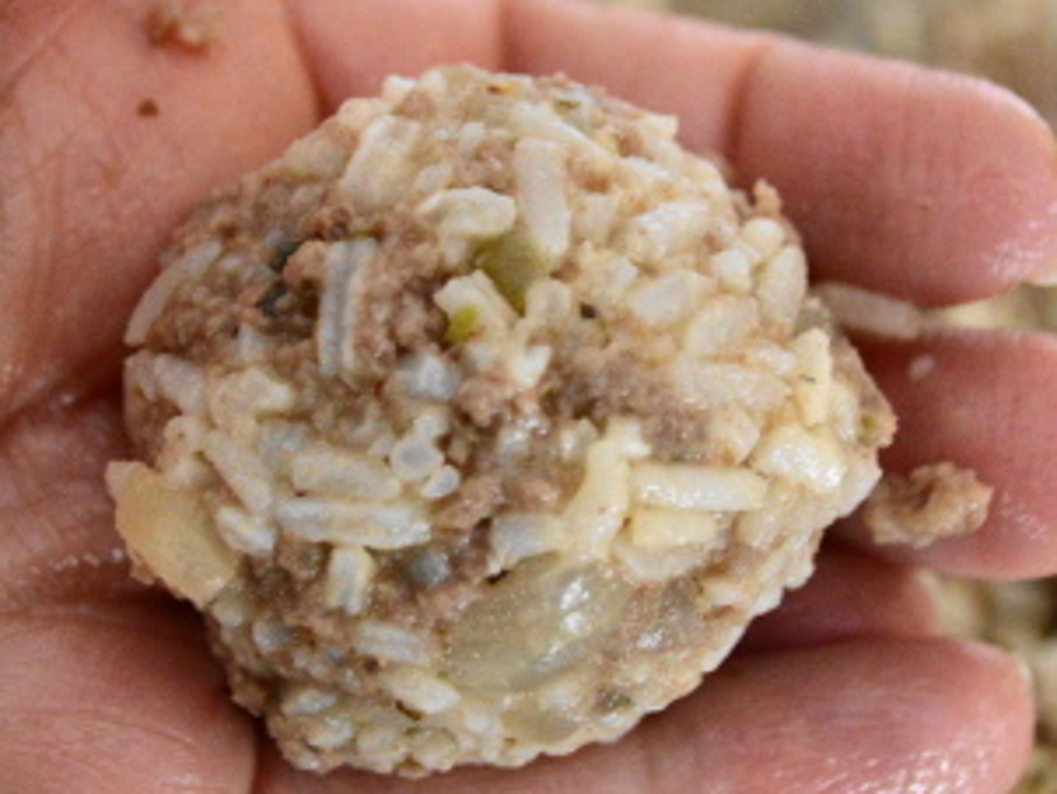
### From where this photo was taken, how far away is the ground meat in rice ball?
A) 9 cm
B) 2 cm
C) 17 cm
D) 4 cm
C)

### From where this photo was taken, how far away is the surface at (372, 348)?
A) 30 cm
B) 17 cm
C) 10 cm
D) 54 cm
B)

### From where this photo was taken, how far away is the surface at (439, 529)?
A) 17 cm
B) 36 cm
A)

### From where this photo was taken, how far away is the surface at (764, 120)?
A) 35 cm
B) 58 cm
C) 21 cm
D) 13 cm
C)

### From where this photo was taken, how far away is the surface at (201, 106)?
A) 20 cm
B) 11 cm
A)

### If you stretched a string from the surface at (764, 120) straight to the ground meat in rice ball at pixel (484, 424), how long would it be?
A) 18 cm
B) 9 cm
C) 5 cm
C)

### Not the pixel distance, the real one: how far is the surface at (201, 106) from the surface at (439, 529)?
A) 5 cm
B) 2 cm
A)

